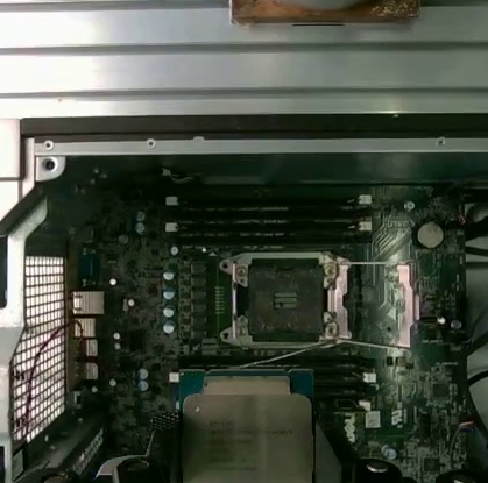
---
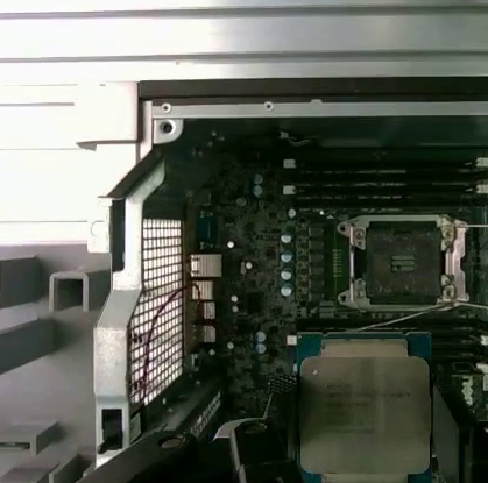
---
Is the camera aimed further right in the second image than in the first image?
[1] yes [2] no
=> 2
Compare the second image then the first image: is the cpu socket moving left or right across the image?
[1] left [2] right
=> 1
